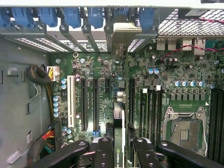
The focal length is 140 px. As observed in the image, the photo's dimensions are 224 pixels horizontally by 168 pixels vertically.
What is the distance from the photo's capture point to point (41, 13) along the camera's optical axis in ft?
0.359

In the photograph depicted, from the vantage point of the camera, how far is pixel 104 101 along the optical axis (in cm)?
23.9

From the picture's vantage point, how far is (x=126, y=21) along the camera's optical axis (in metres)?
0.121

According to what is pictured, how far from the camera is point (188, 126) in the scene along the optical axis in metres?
0.241

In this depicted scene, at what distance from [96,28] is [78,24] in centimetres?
1.6

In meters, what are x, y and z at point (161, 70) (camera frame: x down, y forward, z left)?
(-0.026, 0.235, -0.086)

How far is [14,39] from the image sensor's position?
5.56 inches

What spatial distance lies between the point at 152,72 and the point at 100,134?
0.140 metres

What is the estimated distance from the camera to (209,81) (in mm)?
237

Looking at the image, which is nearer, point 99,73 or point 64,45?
point 64,45

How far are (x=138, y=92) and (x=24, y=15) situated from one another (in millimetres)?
185

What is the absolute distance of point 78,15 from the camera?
0.114 metres

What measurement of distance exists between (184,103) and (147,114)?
6.8cm

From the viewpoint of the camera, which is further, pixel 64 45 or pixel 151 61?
pixel 151 61

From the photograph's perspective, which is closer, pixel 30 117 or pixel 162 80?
pixel 30 117

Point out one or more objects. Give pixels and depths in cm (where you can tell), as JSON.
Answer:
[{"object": "open processor socket", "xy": [184, 129], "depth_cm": 24.1}, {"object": "gpu", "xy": [119, 121]}, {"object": "motherboard", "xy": [105, 70], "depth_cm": 23.5}]

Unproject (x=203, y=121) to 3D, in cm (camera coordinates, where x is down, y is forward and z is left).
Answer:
(6.3, 23.8, -15.9)

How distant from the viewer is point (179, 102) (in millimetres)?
239
